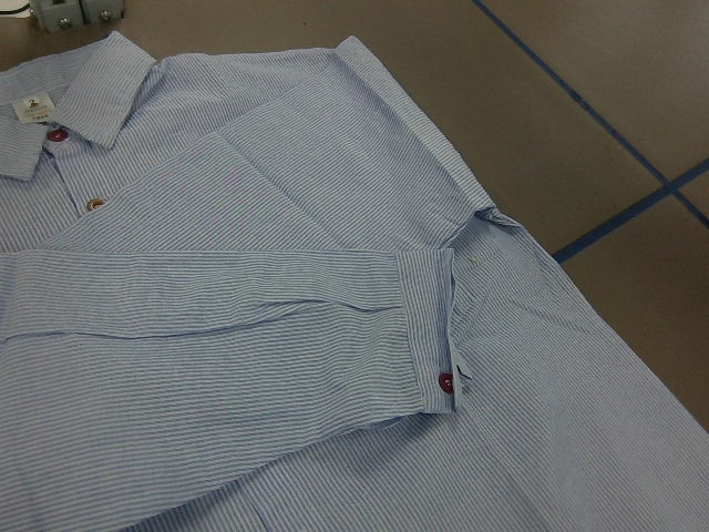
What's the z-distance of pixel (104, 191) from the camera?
36.2 cm.

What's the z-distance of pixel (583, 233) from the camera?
43.4 cm.

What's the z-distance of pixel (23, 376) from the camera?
28.8 cm.

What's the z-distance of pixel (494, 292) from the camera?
38.1 cm.

